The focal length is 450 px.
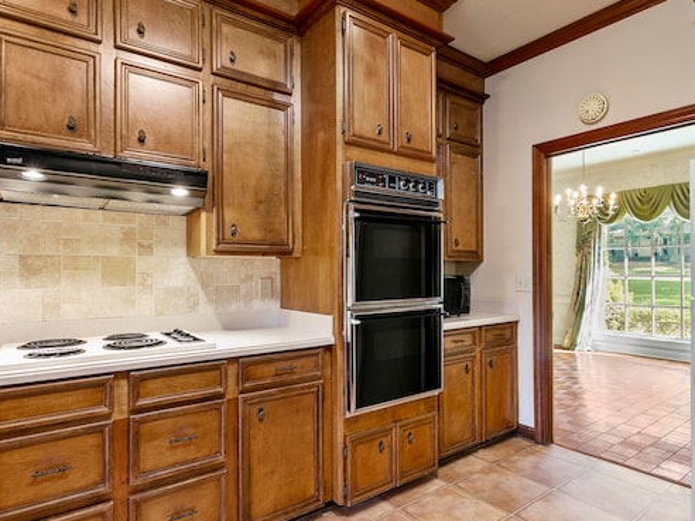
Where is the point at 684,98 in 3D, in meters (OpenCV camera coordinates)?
(1.94, -0.93, 2.49)

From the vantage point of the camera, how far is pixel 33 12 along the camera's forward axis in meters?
1.97

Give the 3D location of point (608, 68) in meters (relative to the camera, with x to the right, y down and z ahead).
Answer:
(1.70, -1.25, 2.86)

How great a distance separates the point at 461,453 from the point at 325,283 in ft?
5.22

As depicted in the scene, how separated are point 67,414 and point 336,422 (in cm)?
117

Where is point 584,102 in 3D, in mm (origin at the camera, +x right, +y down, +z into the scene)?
(1602, -1069, 2973)

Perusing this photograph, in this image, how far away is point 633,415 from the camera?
3.75 m

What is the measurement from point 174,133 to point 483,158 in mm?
2377

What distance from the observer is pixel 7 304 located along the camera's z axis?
2.15m

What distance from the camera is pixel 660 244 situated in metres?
6.20

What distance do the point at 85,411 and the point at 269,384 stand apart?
73cm

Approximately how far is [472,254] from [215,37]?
90.2 inches

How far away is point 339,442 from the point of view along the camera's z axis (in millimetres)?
2306

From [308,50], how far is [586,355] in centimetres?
602

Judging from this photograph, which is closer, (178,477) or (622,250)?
(178,477)

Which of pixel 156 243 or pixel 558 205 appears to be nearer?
pixel 156 243

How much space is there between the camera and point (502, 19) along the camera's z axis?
2.97m

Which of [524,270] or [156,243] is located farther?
[524,270]

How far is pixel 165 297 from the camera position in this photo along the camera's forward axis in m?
2.52

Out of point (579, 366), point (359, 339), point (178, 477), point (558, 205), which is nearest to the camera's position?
point (178, 477)

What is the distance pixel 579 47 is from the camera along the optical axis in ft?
9.87

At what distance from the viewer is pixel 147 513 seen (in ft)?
6.12

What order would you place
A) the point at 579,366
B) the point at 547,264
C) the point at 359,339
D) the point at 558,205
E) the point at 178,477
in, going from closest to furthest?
the point at 178,477, the point at 359,339, the point at 547,264, the point at 579,366, the point at 558,205
